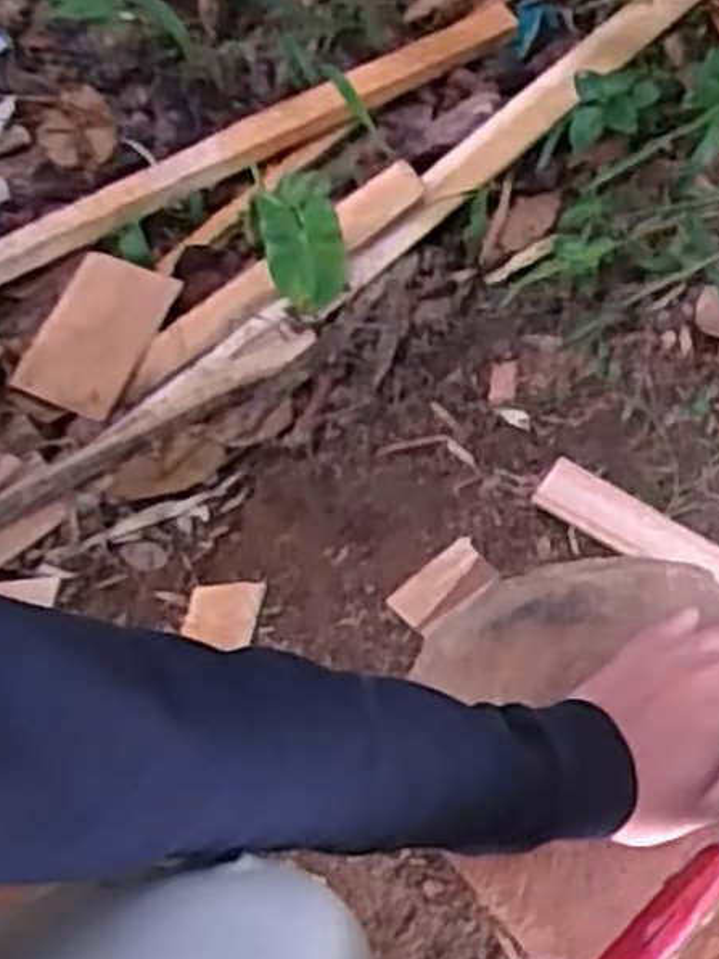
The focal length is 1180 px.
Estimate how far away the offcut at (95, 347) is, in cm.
109.5
